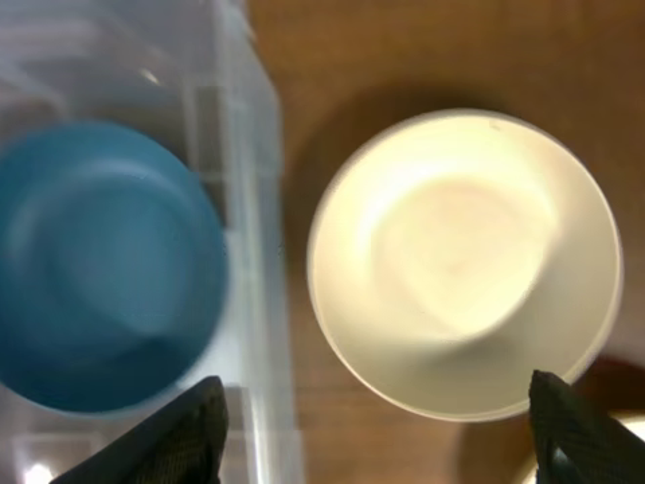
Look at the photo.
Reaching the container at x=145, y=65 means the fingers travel 154 mm left, 57 mm up and 249 mm forward.
